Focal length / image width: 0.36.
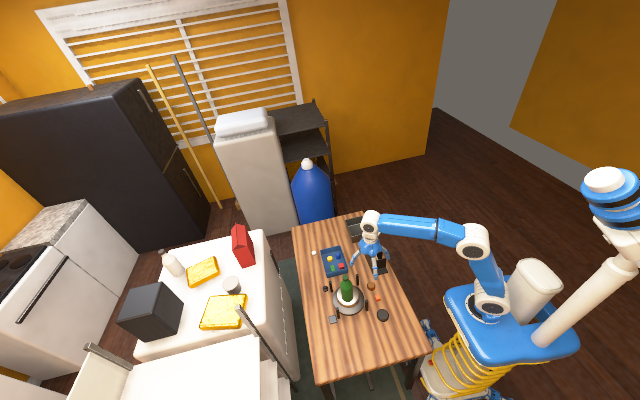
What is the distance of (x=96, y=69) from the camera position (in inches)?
101.84

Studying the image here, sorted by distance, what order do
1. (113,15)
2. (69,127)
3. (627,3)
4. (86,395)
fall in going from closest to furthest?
(86,395) < (69,127) < (113,15) < (627,3)

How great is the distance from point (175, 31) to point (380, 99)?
8.131ft

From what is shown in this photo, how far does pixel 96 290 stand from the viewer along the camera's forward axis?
2.480 metres

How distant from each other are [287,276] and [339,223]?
40.59 inches

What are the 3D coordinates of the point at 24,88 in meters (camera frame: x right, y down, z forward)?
(-3.048, -1.150, 2.565)

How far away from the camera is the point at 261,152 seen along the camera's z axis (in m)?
2.419

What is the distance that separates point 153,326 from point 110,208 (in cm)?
220.0

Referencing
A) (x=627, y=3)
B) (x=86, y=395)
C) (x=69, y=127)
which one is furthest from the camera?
(x=627, y=3)

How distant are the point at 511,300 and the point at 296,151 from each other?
7.414 ft

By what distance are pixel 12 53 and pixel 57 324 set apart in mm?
2577

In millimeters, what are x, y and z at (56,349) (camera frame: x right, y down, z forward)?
(-2123, 1205, 2004)

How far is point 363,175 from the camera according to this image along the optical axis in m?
3.901

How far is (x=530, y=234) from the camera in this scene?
269.5 centimetres

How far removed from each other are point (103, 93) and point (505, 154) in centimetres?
505.1

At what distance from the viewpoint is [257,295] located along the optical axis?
139.2 cm

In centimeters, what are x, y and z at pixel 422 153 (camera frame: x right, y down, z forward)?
(169.6, -76.9, 411.5)

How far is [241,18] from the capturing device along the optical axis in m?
2.567

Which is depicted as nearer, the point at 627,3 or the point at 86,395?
the point at 86,395

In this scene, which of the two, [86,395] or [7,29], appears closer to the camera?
[86,395]

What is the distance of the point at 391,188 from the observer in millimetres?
3576

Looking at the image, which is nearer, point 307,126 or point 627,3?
point 307,126

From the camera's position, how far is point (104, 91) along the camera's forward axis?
2.234 metres
